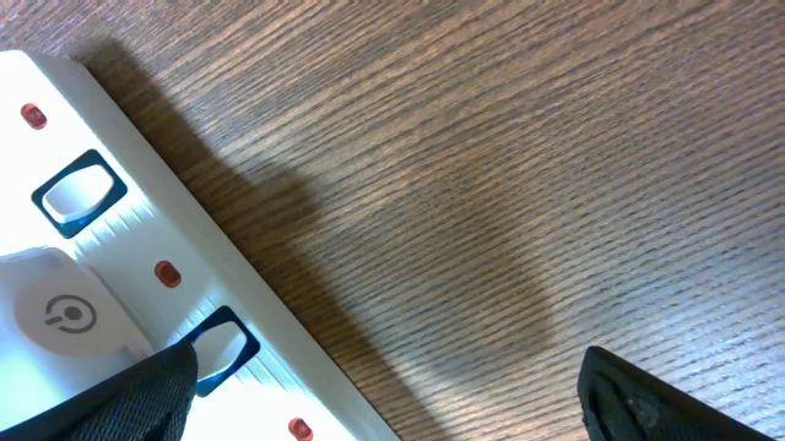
Do you know how far the fingertips are from the small red light at (33,115), in centimeters? Tell me briefly. Answer: Roughly 11.4 centimetres.
